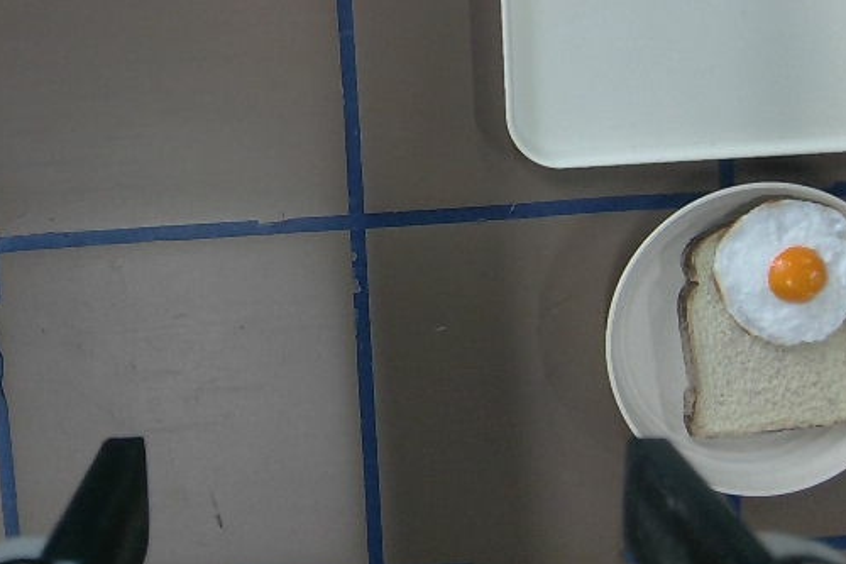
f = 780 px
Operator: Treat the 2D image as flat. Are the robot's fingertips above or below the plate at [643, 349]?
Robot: Below.
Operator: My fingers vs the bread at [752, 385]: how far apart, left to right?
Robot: Right by 25.7 cm.
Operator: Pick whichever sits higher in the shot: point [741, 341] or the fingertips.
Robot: Point [741, 341].
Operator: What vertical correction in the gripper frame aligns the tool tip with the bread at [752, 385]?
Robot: Down by 11.1 cm.
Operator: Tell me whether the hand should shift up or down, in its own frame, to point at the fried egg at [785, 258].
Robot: Down.
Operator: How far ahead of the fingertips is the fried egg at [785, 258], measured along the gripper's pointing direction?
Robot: 32.1 cm.
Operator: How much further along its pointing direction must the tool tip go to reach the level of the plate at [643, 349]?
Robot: 33.8 cm.
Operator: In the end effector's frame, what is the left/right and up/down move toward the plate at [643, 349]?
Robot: Right by 19.4 cm, down by 9.3 cm.
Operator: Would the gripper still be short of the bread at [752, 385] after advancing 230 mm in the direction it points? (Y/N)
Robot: Y.
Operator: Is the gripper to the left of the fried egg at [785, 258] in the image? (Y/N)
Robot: Y.
